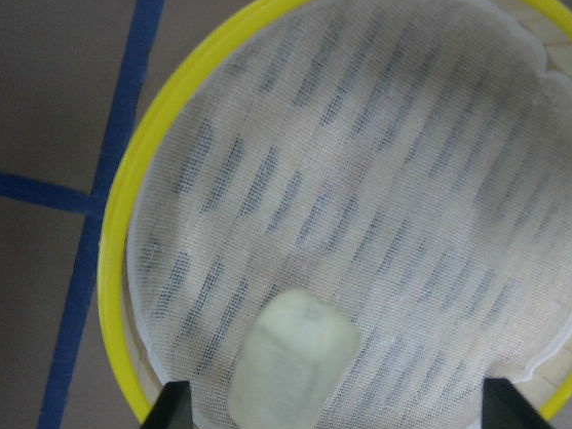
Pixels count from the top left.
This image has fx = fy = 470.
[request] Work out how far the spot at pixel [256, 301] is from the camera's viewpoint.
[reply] ~211 millimetres
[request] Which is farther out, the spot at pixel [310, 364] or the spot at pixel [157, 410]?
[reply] The spot at pixel [310, 364]
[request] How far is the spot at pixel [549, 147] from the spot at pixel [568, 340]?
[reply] ~93 millimetres
